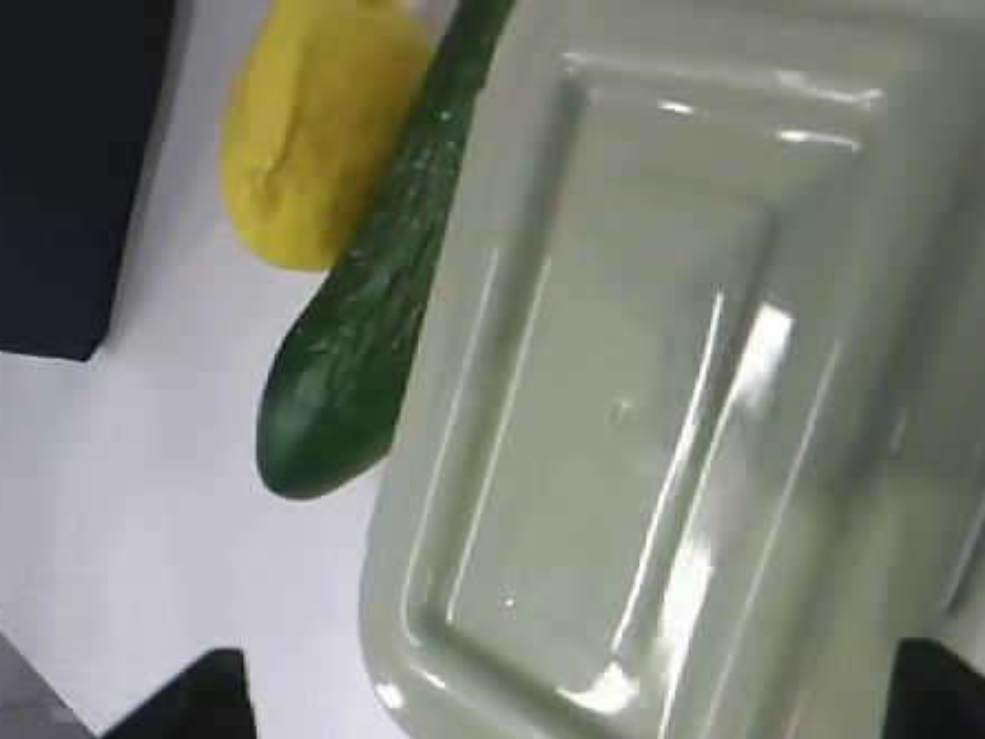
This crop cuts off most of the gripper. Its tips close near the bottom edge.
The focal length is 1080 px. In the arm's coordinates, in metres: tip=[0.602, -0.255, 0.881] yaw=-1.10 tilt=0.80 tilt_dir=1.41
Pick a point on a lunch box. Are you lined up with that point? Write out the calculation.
Lunch box: at (711, 441)
Spot straight below the gripper: (732, 674)
Error right in the image ≈ -0.004 m
Error up in the image ≈ 0.032 m
Image right, in the arm's axes = (cos(yaw), sin(yaw)) = (cos(-1.10), sin(-1.10)) = (0.454, -0.891)
Image up, in the arm's axes = (-sin(yaw), cos(yaw)) = (0.891, 0.454)
Move = error right × image right + error up × image up = -0.004 × (0.454, -0.891) + 0.032 × (0.891, 0.454) = (0.027, 0.018) m
New position = tip + move = (0.602, -0.255) + (0.027, 0.018) = (0.629, -0.237) m
Distance to move = √(0.027² + 0.018²) = 0.032 m
Lined up (within 0.02 m)? 0.032 ≥ 0.02, so no
